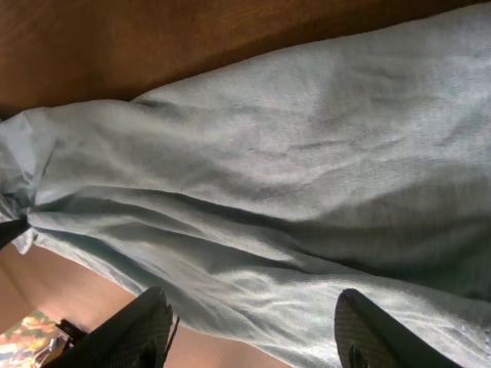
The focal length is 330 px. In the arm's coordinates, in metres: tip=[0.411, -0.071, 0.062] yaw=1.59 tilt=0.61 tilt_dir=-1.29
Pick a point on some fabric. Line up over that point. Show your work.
Fabric: at (358, 163)
Going straight down, the gripper lands at: (343, 190)
Gap right in the image ≈ 0.004 m
Gap up in the image ≈ 0.015 m
Image right, in the arm's axes = (cos(yaw), sin(yaw)) = (cos(1.59), sin(1.59)) = (-0.019, 1.000)
Image up, in the arm's axes = (-sin(yaw), cos(yaw)) = (-1.000, -0.019)
Move = gap right × image right + gap up × image up = 0.004 × (-0.019, 1.000) + 0.015 × (-1.000, -0.019) = (-0.015, 0.004) m
Goal = tip + move = (0.411, -0.071) + (-0.015, 0.004) = (0.396, -0.067) m
Length of the move = √((-0.015)² + 0.004²) = 0.016 m
Lined up already (within 0.02 m)? 0.016 < 0.02, so yes
